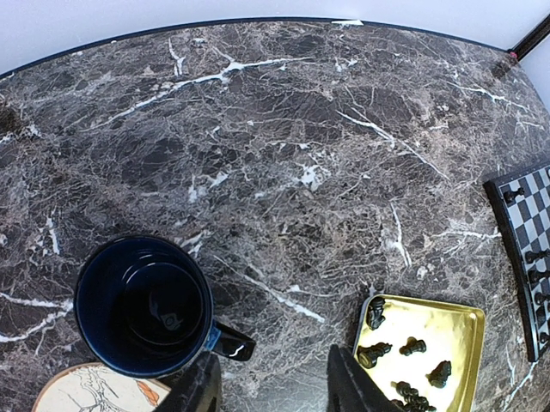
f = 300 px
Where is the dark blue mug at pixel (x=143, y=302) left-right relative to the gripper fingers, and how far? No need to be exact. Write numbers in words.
left by four inches

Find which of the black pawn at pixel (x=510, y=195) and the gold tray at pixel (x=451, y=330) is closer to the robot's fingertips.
the gold tray

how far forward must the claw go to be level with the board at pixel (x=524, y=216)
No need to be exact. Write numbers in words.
nine inches

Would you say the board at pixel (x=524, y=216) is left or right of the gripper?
right

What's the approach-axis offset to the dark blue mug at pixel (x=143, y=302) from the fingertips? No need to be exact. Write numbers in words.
four inches

